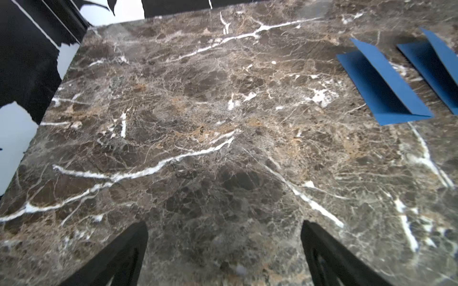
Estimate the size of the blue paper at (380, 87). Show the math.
Real span ≈ 11.5 cm
Edge pixels: (350, 52), (408, 121)
Span in pixels = √((408 - 350)² + (121 - 52)²) = 90 px
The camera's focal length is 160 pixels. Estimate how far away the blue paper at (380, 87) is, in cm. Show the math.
Distance from the camera = focal length × real span / span in pixels = 160 × 11.5 / 90 = 20.4 cm
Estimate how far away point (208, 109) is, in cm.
21.2
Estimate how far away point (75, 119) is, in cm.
22.5
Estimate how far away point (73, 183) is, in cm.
18.3
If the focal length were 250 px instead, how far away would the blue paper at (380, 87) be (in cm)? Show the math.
Distance from the camera = focal length × real span / span in pixels = 250 × 11.5 / 90 = 31.9 cm
